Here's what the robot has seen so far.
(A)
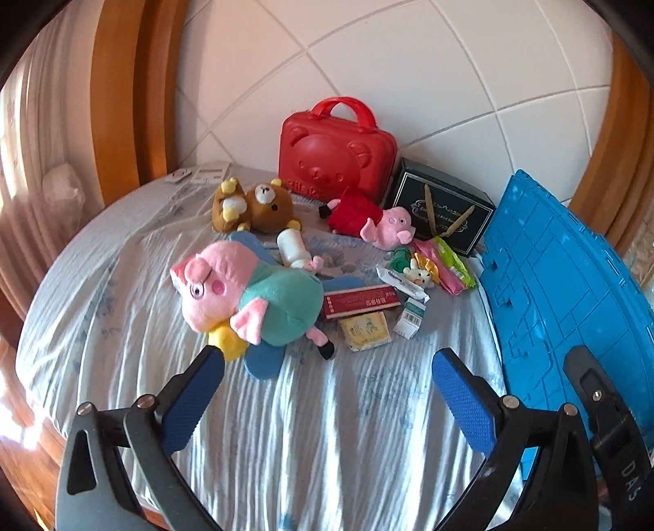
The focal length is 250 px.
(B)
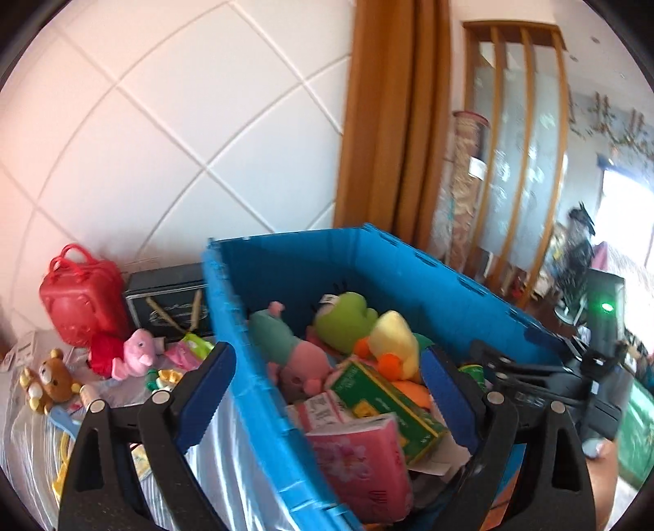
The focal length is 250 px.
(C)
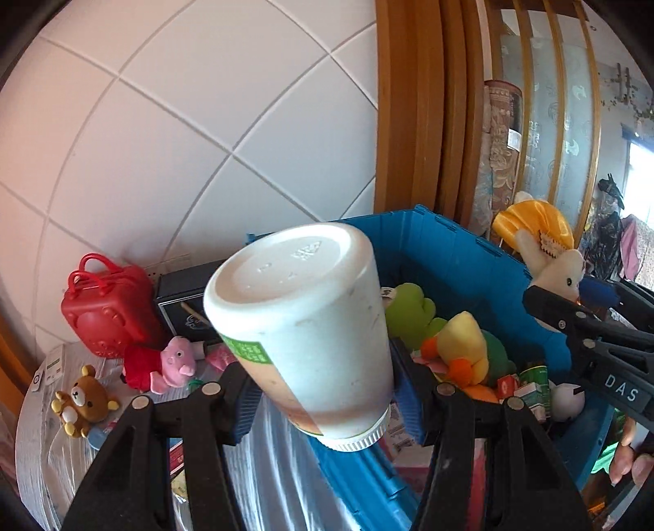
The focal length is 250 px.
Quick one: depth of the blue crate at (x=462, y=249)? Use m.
approx. 0.454 metres
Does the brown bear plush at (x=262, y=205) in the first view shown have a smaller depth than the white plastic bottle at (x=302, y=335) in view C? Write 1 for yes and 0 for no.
0
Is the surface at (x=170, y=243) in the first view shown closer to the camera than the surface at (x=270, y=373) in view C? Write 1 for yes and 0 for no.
0
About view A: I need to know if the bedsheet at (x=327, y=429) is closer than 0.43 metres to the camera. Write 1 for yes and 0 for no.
1
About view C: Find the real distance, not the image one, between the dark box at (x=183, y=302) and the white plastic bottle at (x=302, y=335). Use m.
approx. 0.541 metres
